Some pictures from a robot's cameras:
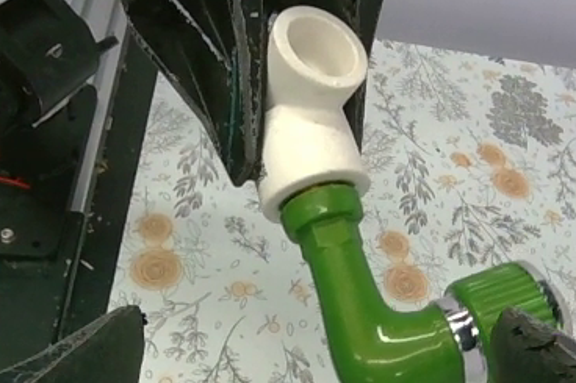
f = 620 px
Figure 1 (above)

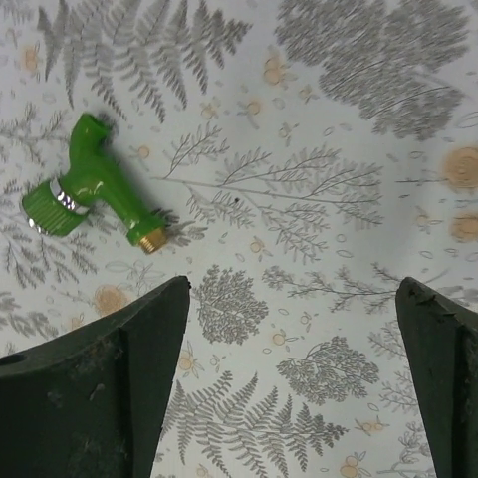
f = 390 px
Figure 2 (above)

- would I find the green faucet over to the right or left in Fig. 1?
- Right
